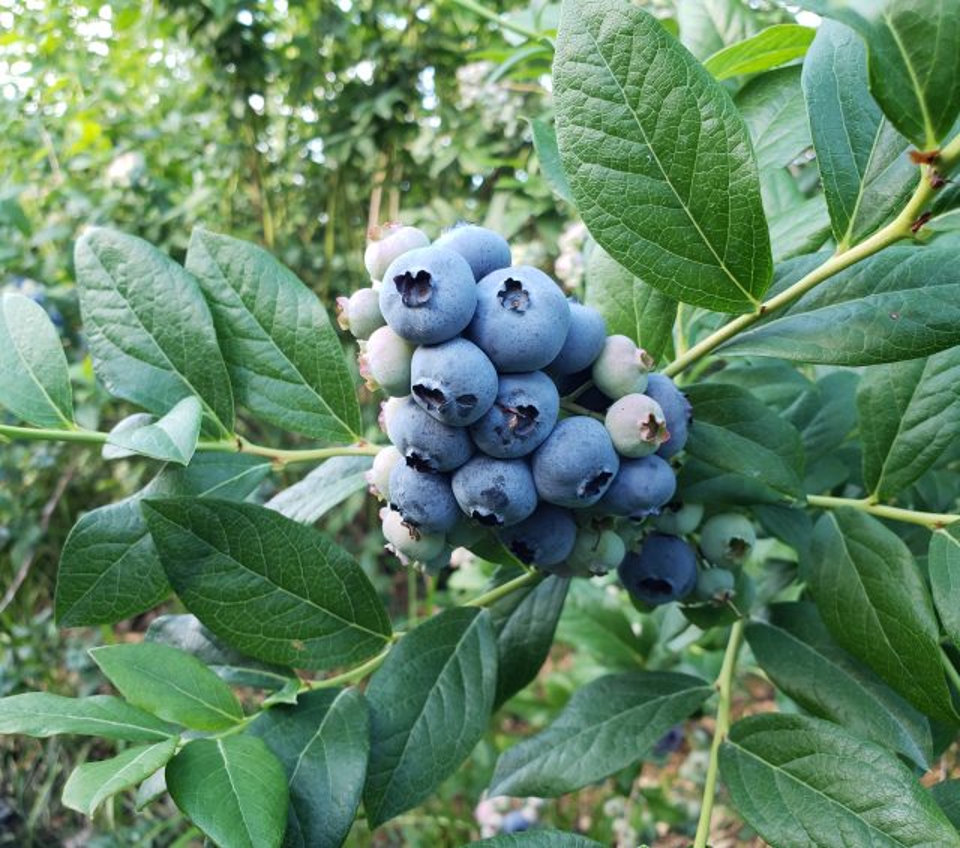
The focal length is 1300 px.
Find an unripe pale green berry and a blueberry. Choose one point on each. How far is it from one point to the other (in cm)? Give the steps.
Unripe pale green berry: pixel (621, 368), depth ≈ 21.7 cm
Blueberry: pixel (519, 318), depth ≈ 20.4 cm
Difference across the image ≈ 1.9 cm
Depth difference = 21.7 - 20.4 = 1.3 cm
Straight-line distance = √(difference across the image² + depth difference²) = √(1.9² + 1.3²) = 2.3 cm
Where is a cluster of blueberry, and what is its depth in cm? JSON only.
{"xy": [516, 417], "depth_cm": 20.6}
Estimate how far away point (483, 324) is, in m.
0.206
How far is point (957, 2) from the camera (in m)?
0.177
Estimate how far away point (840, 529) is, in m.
0.258
